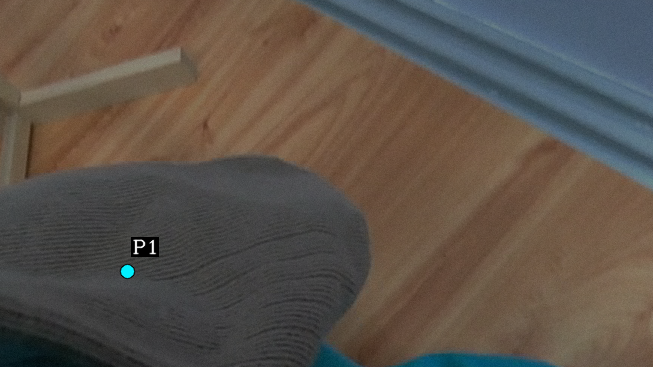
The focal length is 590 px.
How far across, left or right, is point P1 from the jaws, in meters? left: 0.020
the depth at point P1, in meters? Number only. 0.098
